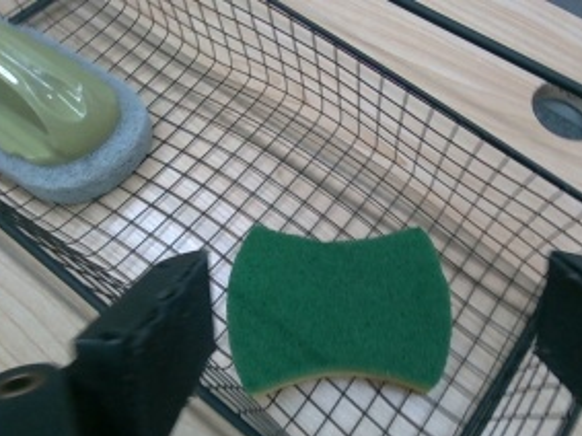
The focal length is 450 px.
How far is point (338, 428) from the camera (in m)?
0.205
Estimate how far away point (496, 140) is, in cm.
18.2
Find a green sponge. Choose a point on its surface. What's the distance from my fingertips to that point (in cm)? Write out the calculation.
Where the fingertips would meet: at (373, 272), depth ≈ 11.2 cm
Green sponge: at (340, 305), depth ≈ 22.2 cm
Forward = object depth − fingertip depth = 22.2 − 11.2 = 11.0 cm
Right of the fingertips ≈ -0.8 cm
Down from the fingertips ≈ 2.3 cm
Straight-line distance = √(forward² + right² + down²) = √(11.0² + (-0.8)² + 2.3²) = 11.3 cm
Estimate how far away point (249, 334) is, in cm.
21.3
